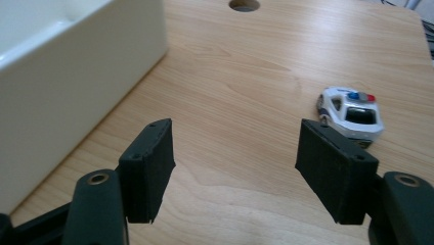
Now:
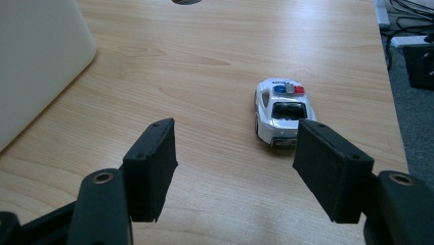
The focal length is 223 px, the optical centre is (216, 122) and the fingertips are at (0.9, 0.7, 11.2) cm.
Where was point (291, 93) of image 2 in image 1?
[364, 100]
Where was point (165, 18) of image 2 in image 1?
[225, 23]
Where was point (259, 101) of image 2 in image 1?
[328, 105]
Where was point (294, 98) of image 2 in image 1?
[365, 105]
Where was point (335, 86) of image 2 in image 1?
[389, 99]
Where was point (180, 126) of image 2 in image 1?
[251, 120]
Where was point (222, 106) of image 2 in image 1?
[287, 107]
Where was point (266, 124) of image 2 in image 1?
[339, 125]
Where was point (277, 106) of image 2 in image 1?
[350, 111]
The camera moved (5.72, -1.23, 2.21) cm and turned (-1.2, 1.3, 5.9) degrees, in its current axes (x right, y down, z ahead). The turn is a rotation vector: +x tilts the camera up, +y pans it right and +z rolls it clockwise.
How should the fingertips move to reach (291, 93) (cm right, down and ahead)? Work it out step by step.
Same point in image 1: (364, 100)
Lens distortion: small
With the camera's turn undone = (364, 100) rotated by (1.2, -1.3, -5.9) degrees = (354, 81)
Disparity in x = 354 − 291 = 63 px
Pixels from centre = 354 − 216 = 138 px
Depth = (focal length × move right − pixels from centre × move ahead) / disparity = (223 × 5.72 − 138 × 2.21) / 63 = (1275.56 − 304.98) / 63 = 970.58 / 63 = 15.4 cm
Right of the camera = (x − centre x) × depth / focal length = (291 − 216) × 15.4 / 223 = 5.2 cm
Down from the camera = (y − centre y) × depth / focal length = (93 − 122) × 15.4 / 223 = -2.0 cm
From the fingertips = (right, down, depth) − fingertips = (5.2, -2.0, 15.4) − (0.9, 0.7, 11.2) = (4.3, -2.7, 4.2) cm
Is that point where the fingertips would close? no
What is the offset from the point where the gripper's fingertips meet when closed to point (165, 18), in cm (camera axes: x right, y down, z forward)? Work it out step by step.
Same point in image 1: (225, 23)
Lens distortion: small
With the camera's turn undone = (225, 23) rotated by (1.2, -1.3, -5.9) degrees = (209, 17)
Disparity in x = 209 − 165 = 44 px
Pixels from centre = 209 − 216 = -7 px
Depth = (focal length × move right − pixels from centre × move ahead) / disparity = (223 × 5.72 − (-7) × 2.21) / 44 = (1275.56 − (-15.47)) / 44 = 1291.03 / 44 = 29.3 cm
Right of the camera = (x − centre x) × depth / focal length = (165 − 216) × 29.3 / 223 = -6.7 cm
Down from the camera = (y − centre y) × depth / focal length = (18 − 122) × 29.3 / 223 = -13.7 cm
From the fingertips = (right, down, depth) − fingertips = (-6.7, -13.7, 29.3) − (0.9, 0.7, 11.2) = (-7.6, -14.4, 18.1) cm
Is that point where the fingertips would close? no
